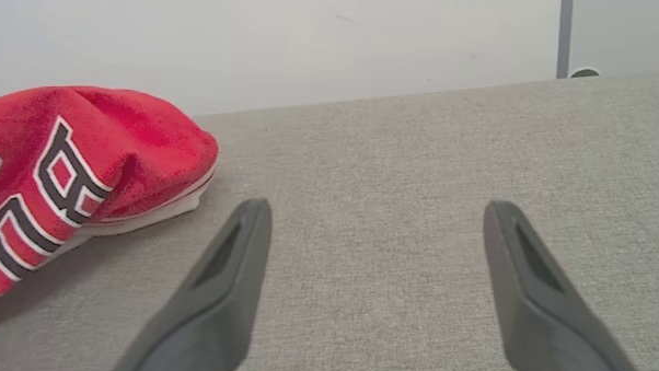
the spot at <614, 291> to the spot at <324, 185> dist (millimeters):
168
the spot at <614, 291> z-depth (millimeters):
240
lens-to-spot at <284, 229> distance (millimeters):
307
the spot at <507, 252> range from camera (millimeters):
92
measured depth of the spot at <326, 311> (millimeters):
257
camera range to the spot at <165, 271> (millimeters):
295
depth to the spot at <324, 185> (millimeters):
336
